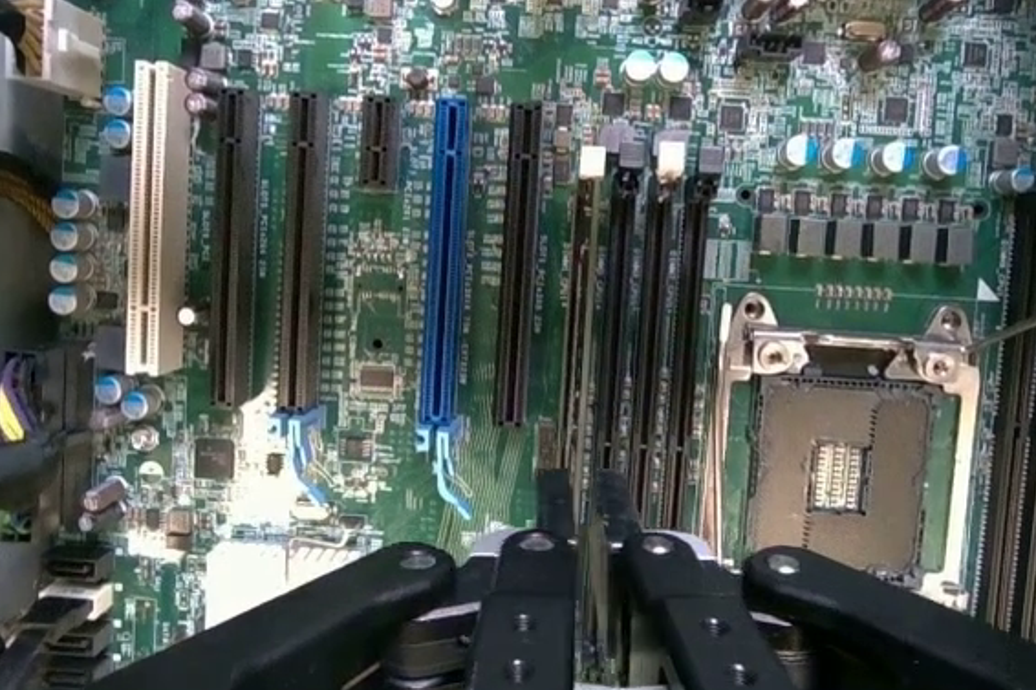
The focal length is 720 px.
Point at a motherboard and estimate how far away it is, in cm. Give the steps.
Position in the image: (456, 227)
Opposite edges: (59, 303), (1007, 271)
Size in pixels = √((1007 − 59)² + (303 − 271)²) = 949 px
Actual size ≈ 26.7 cm
Depth = focal length × actual size ÷ size in pixels = 720 × 26.7 ÷ 949 = 20.3 cm
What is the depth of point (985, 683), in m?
0.075
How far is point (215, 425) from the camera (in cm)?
21.0
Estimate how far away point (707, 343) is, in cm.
20.4
